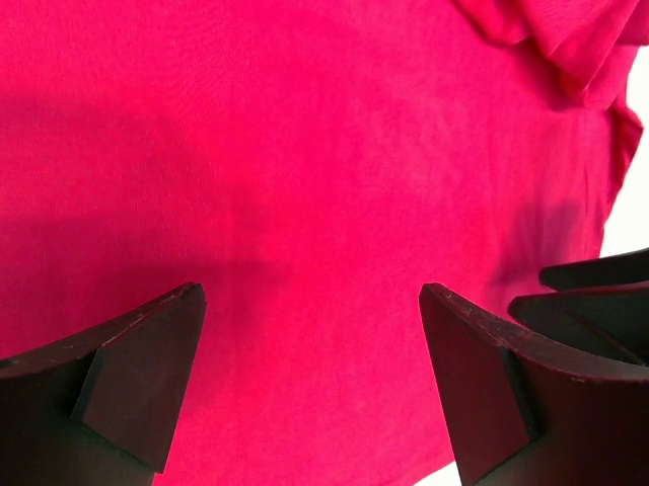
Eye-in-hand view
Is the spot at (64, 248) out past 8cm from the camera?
Yes.
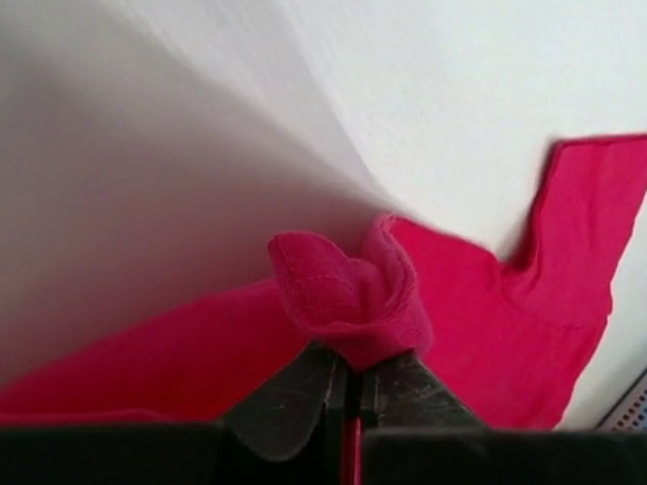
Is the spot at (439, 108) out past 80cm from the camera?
No.
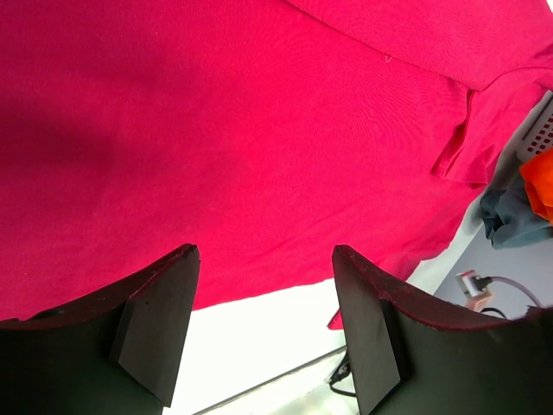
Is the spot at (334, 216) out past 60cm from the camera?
No.
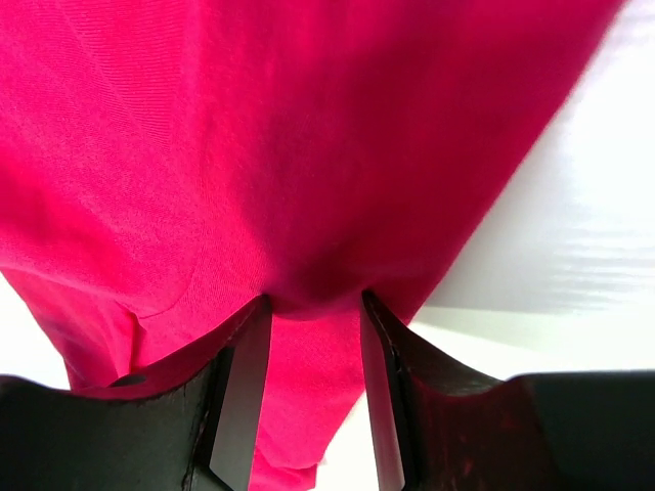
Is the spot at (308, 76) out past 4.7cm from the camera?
Yes.
